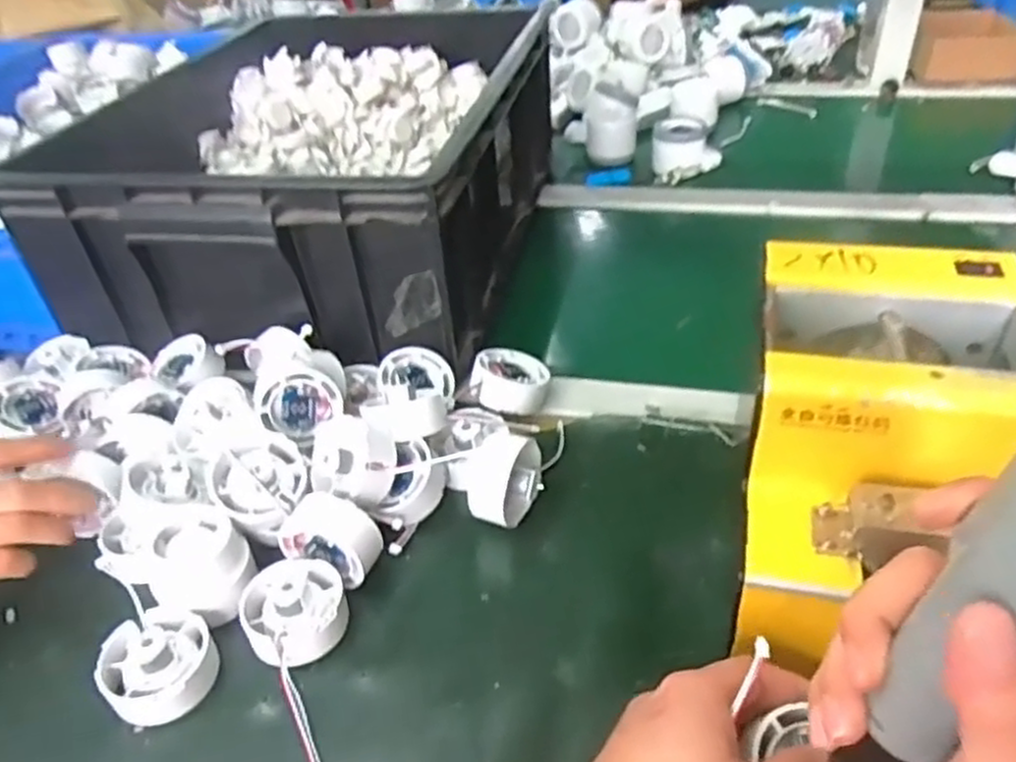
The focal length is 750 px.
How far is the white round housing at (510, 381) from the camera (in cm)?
55.0
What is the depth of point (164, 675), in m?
0.381
